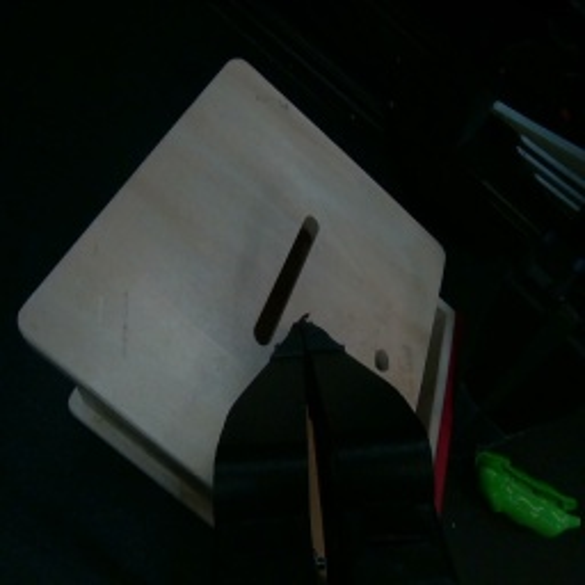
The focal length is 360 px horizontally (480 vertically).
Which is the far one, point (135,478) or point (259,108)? Point (135,478).
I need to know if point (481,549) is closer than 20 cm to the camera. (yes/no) No.
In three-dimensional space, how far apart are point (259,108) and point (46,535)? About 19.2 cm.
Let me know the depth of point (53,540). About 18.0 cm.
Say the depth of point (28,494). About 18.1 cm.
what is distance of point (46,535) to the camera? About 17.9 cm.
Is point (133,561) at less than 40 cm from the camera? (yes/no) Yes.
